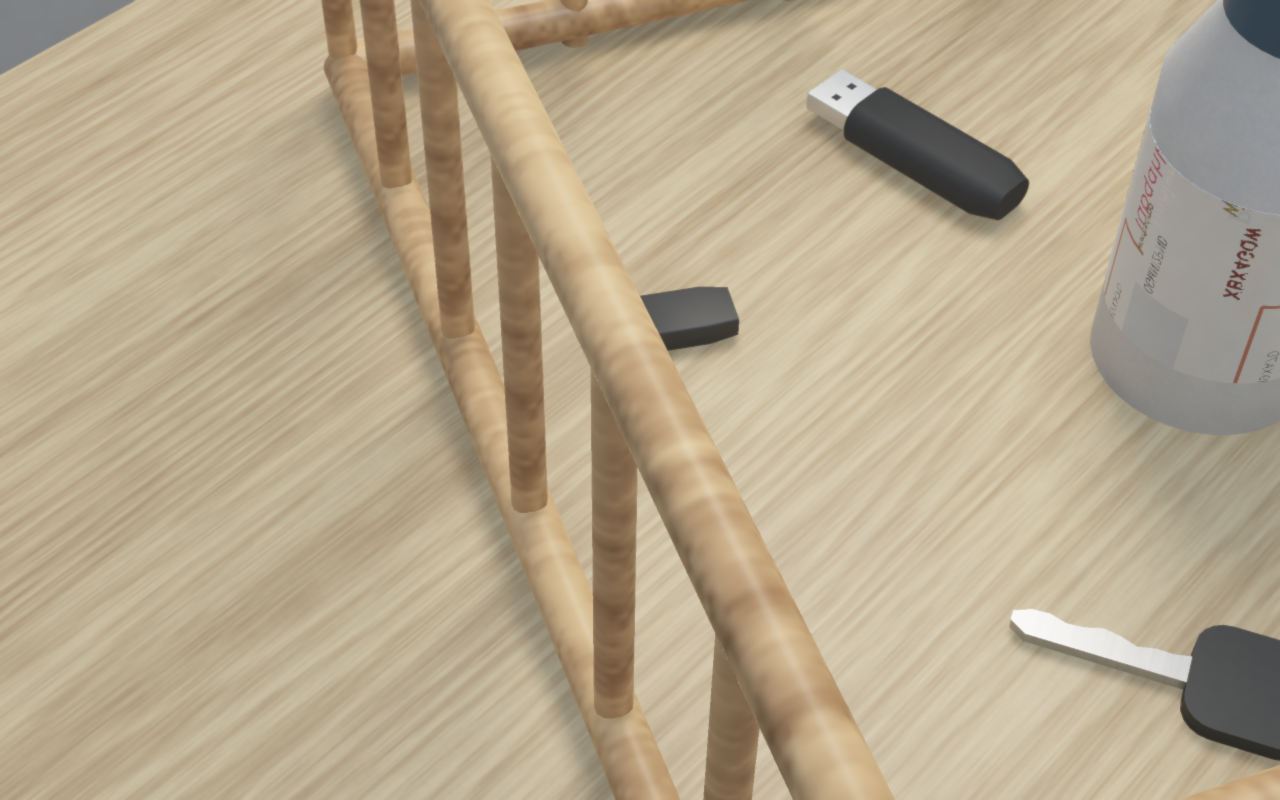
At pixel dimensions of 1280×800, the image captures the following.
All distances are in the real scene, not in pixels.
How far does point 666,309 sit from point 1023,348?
0.236 feet

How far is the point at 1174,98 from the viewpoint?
1.095 feet

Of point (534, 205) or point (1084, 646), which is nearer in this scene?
point (534, 205)

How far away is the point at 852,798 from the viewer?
0.201 meters

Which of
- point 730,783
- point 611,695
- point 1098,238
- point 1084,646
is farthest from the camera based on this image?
point 1098,238

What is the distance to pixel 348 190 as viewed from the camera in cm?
41.6

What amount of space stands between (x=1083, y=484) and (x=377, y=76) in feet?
0.516

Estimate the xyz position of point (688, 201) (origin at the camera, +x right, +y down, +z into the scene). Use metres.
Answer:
(0.010, -0.043, 0.415)

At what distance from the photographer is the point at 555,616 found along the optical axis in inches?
13.03

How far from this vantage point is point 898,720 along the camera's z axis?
330 millimetres

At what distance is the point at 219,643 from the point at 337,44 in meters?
0.149

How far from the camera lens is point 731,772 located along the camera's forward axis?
0.247m

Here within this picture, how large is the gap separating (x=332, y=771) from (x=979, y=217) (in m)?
0.184

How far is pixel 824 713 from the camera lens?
208 millimetres

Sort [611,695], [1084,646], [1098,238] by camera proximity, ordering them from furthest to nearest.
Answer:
[1098,238] → [1084,646] → [611,695]

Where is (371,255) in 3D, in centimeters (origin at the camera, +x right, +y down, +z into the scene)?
(-5.6, -3.0, 40.3)

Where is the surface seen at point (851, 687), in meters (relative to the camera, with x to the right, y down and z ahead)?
(0.037, 0.050, 0.334)

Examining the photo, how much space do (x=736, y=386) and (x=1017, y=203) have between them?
0.263 ft

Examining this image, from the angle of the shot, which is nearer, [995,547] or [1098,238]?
[995,547]

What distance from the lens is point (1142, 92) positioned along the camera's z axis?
44.1 centimetres

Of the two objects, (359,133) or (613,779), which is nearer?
(613,779)

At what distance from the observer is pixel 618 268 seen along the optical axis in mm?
254

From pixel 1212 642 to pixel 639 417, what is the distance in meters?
0.147
